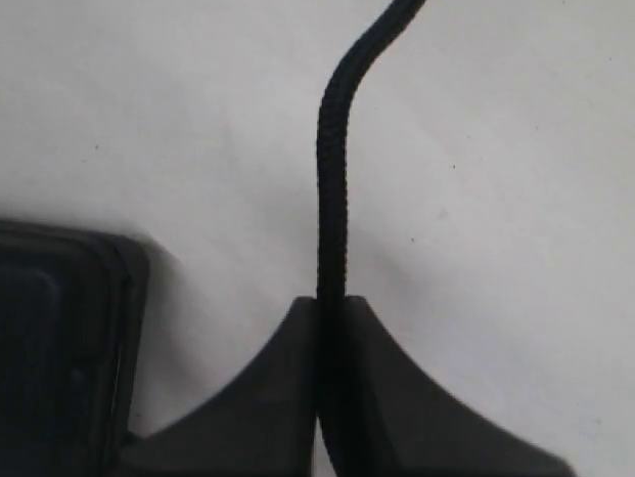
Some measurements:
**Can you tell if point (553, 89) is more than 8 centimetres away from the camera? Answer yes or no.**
Yes.

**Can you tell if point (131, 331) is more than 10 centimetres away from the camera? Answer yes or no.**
Yes.

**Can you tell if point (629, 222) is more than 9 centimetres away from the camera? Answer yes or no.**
Yes.

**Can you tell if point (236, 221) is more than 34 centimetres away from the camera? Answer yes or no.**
No.

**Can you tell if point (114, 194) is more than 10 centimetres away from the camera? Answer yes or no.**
Yes.

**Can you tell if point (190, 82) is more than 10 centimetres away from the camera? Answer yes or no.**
Yes.

